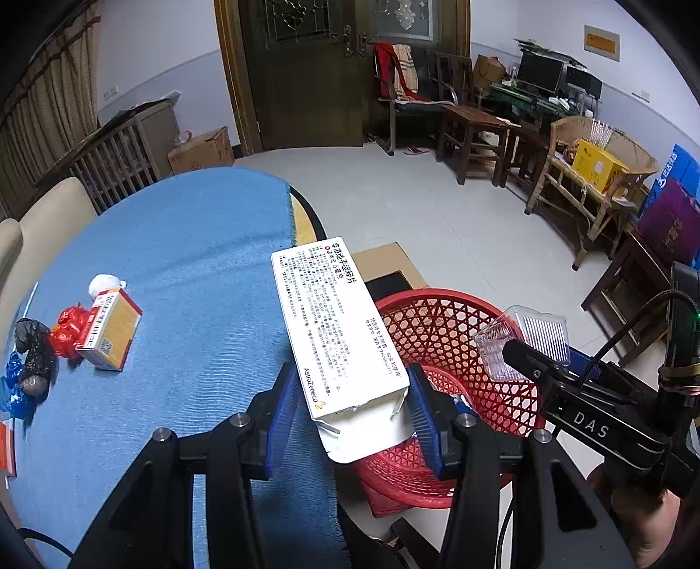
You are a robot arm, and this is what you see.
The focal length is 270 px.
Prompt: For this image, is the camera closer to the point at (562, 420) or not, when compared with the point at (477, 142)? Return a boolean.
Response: true

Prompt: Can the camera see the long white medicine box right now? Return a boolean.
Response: true

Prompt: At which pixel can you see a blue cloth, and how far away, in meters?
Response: (184, 272), 0.30 m

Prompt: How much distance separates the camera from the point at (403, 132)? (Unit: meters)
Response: The depth is 2.18 m.

